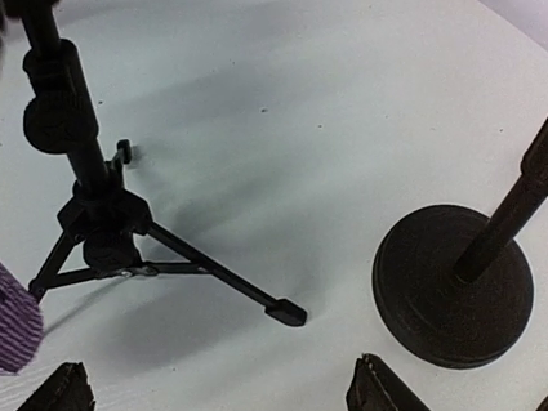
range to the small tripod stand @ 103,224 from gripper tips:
12 cm
